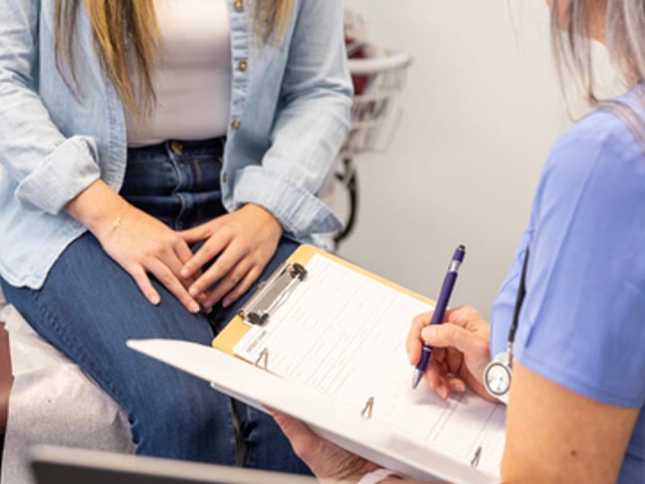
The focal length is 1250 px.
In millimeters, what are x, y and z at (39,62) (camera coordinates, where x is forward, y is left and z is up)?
(1393, 318, 201)

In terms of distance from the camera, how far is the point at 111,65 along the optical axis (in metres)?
1.31

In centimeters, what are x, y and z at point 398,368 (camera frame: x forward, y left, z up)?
(107, -7, -11)

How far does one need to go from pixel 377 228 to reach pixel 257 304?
1.58m

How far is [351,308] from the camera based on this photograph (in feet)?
3.78

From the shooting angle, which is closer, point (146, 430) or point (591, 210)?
point (591, 210)

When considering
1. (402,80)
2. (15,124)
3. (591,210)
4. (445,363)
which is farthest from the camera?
(402,80)

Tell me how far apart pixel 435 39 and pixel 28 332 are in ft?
4.67

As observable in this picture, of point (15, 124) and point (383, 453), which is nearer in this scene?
point (383, 453)

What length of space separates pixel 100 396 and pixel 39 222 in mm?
219

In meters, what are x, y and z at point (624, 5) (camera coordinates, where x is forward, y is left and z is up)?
(0.79, -0.19, 0.15)

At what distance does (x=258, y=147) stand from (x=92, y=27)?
0.26m

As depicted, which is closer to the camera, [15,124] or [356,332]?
[356,332]

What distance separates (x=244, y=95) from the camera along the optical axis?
1.40 m

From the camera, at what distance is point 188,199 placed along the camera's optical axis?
1395 millimetres

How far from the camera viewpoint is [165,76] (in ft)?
4.51

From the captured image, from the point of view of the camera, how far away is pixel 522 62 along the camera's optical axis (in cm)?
234

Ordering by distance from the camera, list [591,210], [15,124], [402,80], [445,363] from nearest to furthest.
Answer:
[591,210], [445,363], [15,124], [402,80]

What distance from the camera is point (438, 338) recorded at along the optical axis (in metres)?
1.02

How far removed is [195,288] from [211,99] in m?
0.23

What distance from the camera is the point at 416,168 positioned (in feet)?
8.68

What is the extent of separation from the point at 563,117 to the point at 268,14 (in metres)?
0.96

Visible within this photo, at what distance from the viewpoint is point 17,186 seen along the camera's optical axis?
1353mm
